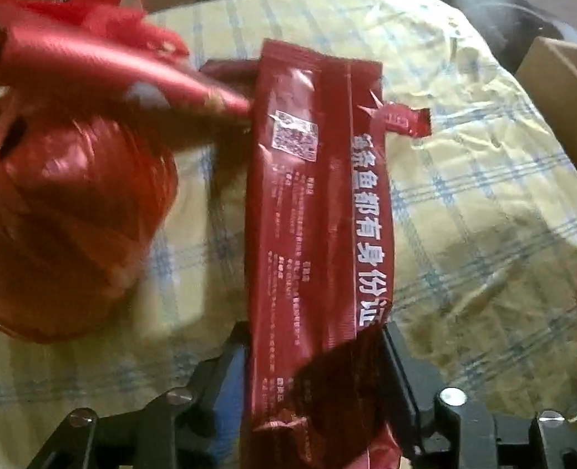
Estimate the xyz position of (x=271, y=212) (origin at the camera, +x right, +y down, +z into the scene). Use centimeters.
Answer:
(-0.6, -0.8, 12.1)

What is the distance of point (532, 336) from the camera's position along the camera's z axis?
131mm

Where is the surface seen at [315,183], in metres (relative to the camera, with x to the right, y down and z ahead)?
(0.010, -0.019, 0.129)

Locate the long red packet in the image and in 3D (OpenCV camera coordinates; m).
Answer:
[318,243], at (0.010, 0.003, 0.121)

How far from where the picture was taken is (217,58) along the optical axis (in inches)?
8.19

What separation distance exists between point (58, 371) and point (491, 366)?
0.202 metres

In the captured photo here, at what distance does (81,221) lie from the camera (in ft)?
0.291

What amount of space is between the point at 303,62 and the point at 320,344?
0.125m

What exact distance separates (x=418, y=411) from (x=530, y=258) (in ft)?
0.427

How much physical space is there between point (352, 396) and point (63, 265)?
103 millimetres

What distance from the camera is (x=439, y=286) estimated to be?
144 mm

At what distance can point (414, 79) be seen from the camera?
0.666 ft

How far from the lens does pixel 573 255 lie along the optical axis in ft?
0.490

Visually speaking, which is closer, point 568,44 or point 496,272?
point 496,272

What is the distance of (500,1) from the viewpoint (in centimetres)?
33.3

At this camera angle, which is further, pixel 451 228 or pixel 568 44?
pixel 568 44

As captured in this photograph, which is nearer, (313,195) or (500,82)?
(313,195)

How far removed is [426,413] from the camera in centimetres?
6.9
